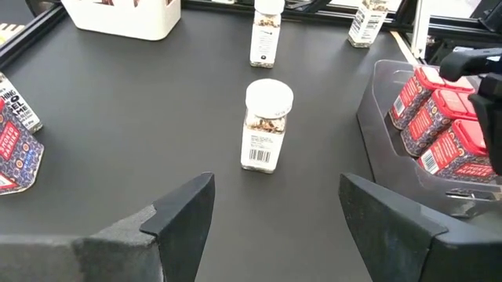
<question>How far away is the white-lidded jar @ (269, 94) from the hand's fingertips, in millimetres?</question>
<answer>151 millimetres.</answer>
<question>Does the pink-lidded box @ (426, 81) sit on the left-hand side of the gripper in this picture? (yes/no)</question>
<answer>No.</answer>
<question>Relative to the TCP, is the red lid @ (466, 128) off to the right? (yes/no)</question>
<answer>Yes.</answer>
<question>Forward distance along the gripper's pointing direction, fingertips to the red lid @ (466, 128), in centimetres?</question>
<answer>16.1 centimetres.</answer>
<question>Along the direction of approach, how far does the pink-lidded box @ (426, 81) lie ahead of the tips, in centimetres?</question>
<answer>22.9 centimetres.</answer>
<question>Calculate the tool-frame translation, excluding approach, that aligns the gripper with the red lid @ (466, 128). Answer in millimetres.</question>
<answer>Right: 216 millimetres, down: 21 millimetres.</answer>
